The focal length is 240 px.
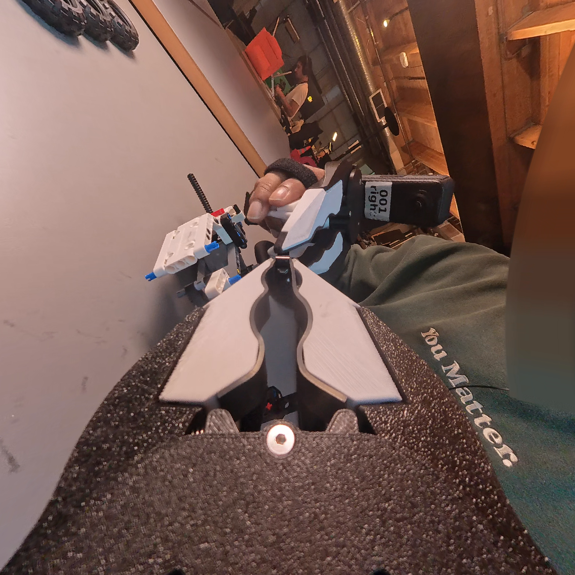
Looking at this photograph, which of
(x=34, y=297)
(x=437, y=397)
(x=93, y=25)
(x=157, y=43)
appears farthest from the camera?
(x=157, y=43)

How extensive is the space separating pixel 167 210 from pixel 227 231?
0.298 ft

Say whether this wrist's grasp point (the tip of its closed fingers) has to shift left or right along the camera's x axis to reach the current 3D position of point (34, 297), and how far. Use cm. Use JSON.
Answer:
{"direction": "left", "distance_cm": 13.9}

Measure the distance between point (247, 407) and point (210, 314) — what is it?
1.47 inches

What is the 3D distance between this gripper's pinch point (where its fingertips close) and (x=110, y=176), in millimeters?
191

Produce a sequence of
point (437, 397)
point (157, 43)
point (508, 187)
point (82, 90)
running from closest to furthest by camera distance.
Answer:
1. point (437, 397)
2. point (82, 90)
3. point (157, 43)
4. point (508, 187)

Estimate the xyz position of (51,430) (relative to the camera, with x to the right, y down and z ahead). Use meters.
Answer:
(-0.113, 0.068, 0.116)

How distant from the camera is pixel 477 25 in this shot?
265.7cm

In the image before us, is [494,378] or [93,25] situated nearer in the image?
[494,378]

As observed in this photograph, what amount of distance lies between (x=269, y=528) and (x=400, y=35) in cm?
655.6

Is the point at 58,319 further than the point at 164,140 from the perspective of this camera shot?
No

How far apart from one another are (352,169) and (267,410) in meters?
0.220

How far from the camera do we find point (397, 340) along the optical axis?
8.2 cm

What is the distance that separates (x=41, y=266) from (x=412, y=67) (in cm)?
636.0

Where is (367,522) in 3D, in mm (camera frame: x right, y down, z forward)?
(14, 40, 41)

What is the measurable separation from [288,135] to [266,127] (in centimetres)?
256.8

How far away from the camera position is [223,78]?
0.646 m

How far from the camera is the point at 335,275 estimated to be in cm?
45.4

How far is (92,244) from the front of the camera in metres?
0.174

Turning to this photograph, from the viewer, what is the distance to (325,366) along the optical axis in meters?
0.073

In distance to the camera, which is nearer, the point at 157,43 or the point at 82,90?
the point at 82,90

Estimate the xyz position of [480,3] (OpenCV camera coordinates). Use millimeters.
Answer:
(2055, -3025, 2569)

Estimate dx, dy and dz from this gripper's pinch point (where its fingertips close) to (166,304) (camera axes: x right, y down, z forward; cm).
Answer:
(-10.3, 2.9, 5.1)

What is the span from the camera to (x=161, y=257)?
17.2 cm

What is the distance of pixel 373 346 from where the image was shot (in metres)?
0.080

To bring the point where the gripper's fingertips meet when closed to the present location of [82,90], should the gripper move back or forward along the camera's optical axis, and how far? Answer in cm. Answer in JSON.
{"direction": "forward", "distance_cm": 8.2}

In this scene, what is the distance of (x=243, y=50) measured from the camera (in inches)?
93.02
